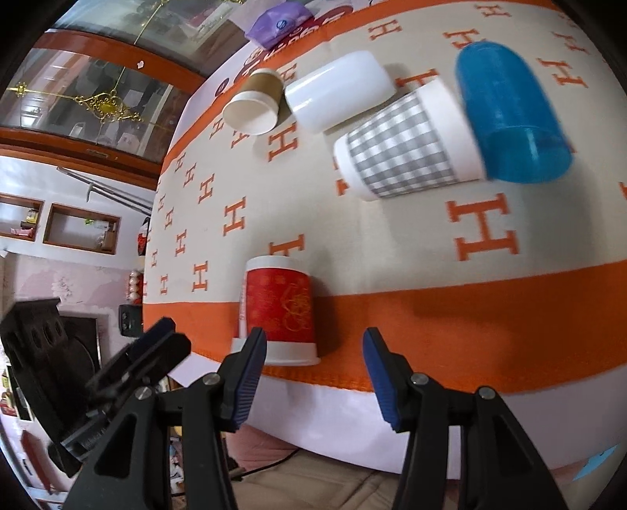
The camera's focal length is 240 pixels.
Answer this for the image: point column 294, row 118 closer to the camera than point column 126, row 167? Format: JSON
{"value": true}
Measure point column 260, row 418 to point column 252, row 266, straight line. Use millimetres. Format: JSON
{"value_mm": 182}
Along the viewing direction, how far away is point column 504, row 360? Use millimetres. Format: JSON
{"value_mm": 112}
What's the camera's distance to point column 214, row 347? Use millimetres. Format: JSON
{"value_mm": 291}
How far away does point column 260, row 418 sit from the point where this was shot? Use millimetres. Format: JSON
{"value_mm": 233}
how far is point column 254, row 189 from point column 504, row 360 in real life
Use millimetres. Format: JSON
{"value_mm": 301}
